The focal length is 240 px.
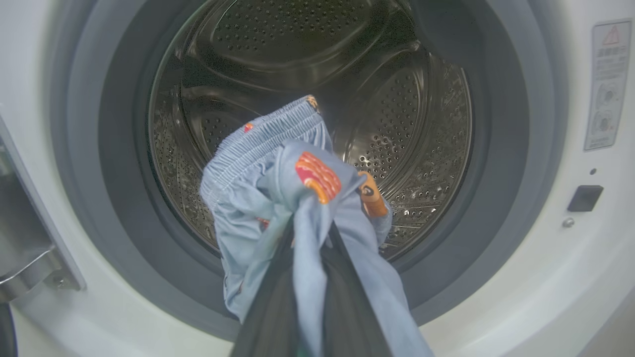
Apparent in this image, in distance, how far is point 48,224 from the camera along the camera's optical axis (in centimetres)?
13.8

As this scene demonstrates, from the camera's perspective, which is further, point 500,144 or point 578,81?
point 500,144

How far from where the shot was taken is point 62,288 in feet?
0.51

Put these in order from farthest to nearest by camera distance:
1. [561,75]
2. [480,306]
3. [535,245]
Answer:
[480,306] → [535,245] → [561,75]

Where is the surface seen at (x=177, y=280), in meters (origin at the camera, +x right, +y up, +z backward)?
(-0.119, -0.075, -0.201)

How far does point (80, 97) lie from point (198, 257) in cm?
16.0

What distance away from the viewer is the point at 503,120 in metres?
0.17

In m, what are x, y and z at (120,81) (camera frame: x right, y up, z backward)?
(-0.115, 0.064, -0.135)

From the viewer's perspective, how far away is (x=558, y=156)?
0.521 feet

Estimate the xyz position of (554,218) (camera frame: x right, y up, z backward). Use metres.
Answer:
(0.182, -0.021, -0.182)

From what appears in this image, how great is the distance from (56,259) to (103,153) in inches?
3.00

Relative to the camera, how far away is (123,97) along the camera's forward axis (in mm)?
145

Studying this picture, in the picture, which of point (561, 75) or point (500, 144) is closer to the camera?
point (561, 75)

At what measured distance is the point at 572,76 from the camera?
0.444 feet

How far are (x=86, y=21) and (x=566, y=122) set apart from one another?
0.27 meters

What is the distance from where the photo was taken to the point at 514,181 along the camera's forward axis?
175 millimetres

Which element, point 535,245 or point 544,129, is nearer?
point 544,129

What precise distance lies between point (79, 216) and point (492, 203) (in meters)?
0.30

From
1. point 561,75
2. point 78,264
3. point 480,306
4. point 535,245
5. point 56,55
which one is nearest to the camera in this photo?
point 56,55

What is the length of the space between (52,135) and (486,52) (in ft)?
0.85

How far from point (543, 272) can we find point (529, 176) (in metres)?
0.10

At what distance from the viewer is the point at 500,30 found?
0.13 meters

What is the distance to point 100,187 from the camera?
0.15 m
